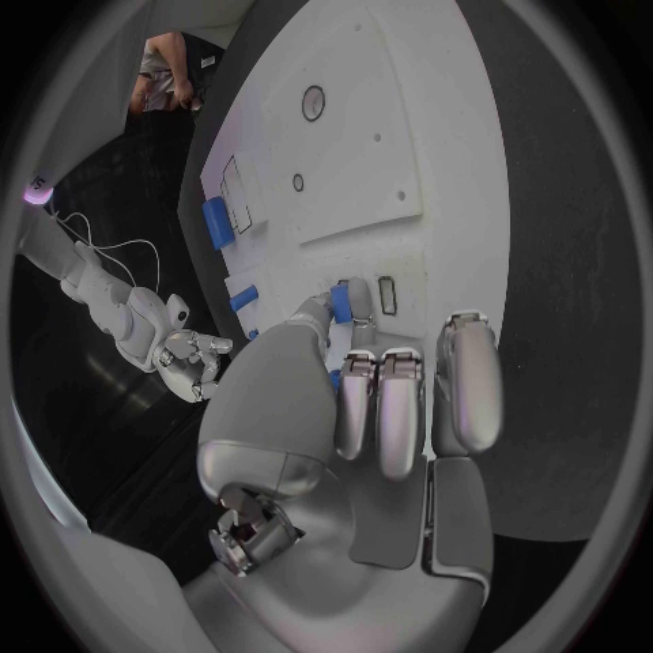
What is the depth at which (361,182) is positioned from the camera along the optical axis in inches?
3.97

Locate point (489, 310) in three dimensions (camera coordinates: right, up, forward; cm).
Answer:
(9.6, 0.8, 8.8)

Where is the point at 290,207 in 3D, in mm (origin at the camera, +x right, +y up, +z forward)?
(-34, 82, 145)

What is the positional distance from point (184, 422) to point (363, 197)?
175.7cm

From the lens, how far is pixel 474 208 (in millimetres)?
74

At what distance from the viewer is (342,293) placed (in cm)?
13.3

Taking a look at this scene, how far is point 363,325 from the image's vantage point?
13.4cm

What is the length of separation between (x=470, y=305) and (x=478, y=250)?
2.8 cm

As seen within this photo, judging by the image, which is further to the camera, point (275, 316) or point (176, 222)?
point (176, 222)

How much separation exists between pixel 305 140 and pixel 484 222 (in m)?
0.124

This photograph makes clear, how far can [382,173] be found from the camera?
9.0cm

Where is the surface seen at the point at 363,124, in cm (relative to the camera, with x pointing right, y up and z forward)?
(2.0, 9.5, 8.3)

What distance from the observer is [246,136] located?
0.489 ft

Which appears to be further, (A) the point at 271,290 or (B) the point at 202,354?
(B) the point at 202,354

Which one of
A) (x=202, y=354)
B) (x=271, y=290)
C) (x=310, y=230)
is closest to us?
(x=310, y=230)

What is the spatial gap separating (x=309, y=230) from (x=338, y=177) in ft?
0.148

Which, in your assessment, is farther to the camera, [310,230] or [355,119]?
[310,230]

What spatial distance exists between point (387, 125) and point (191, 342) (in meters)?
0.344

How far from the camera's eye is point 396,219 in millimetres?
106

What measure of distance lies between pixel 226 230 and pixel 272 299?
0.360 feet

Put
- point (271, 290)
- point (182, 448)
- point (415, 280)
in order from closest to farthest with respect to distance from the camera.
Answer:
point (415, 280) < point (271, 290) < point (182, 448)

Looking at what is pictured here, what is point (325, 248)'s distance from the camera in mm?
152

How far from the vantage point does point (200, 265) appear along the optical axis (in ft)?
1.483
